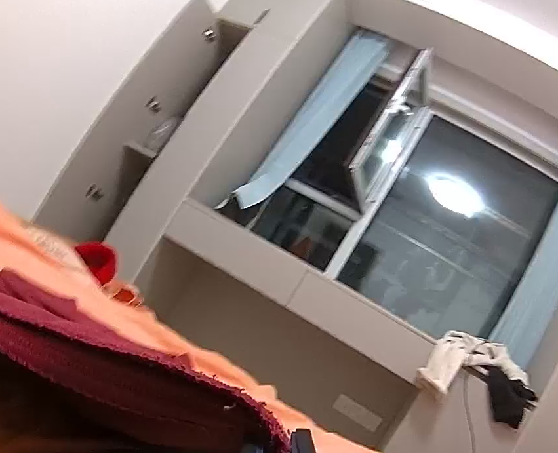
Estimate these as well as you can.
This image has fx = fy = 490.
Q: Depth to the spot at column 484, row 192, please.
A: Estimated at 292.8 centimeters.
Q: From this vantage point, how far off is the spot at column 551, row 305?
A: 225.5 centimeters.
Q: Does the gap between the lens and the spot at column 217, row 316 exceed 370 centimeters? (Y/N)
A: N
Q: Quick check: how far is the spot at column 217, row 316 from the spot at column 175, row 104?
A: ~125.6 centimeters
